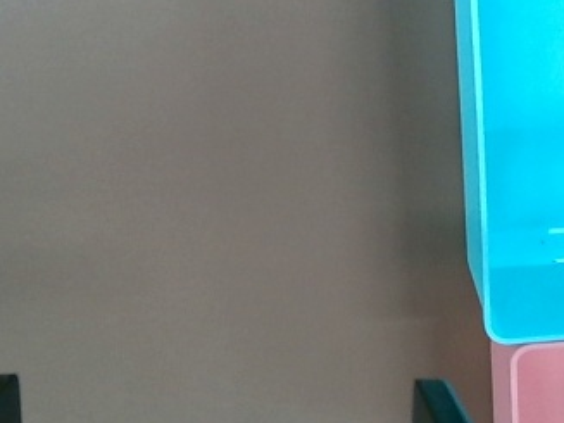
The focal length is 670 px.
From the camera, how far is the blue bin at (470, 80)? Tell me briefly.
It's 42.9 centimetres away.
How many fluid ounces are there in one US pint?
16 fluid ounces
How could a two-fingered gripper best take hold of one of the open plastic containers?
Pinch one wall at the rim.
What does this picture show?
A mostly bare grey-brown surface with brightly coloured open plastic containers along the right side and dark gripper tips at the bottom edge.
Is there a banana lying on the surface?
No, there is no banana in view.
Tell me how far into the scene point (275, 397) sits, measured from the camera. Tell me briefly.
Roughly 58.5 centimetres.
